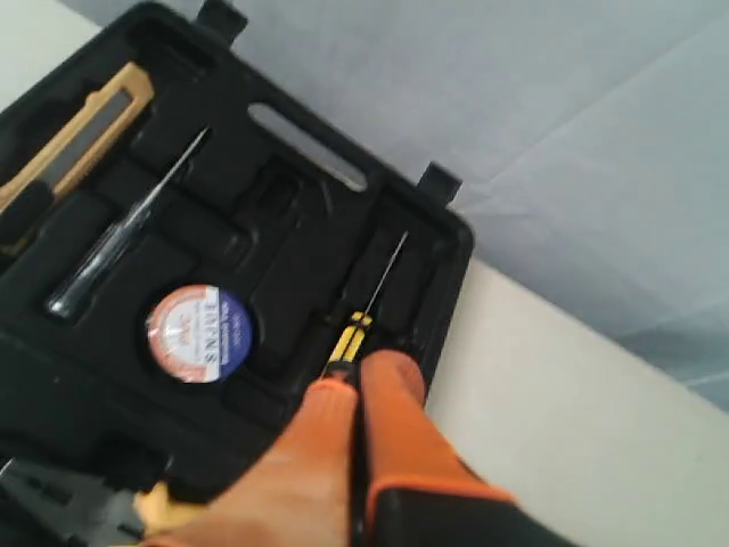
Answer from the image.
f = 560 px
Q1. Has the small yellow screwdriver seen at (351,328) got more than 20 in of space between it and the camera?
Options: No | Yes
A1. No

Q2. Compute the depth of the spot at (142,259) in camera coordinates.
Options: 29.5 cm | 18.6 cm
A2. 29.5 cm

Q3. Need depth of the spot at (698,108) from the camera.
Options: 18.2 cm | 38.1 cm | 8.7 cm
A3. 38.1 cm

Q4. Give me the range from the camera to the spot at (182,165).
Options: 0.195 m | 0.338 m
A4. 0.338 m

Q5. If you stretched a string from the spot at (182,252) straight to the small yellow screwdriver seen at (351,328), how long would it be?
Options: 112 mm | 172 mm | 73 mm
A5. 112 mm

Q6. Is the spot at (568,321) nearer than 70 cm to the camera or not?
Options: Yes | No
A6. Yes

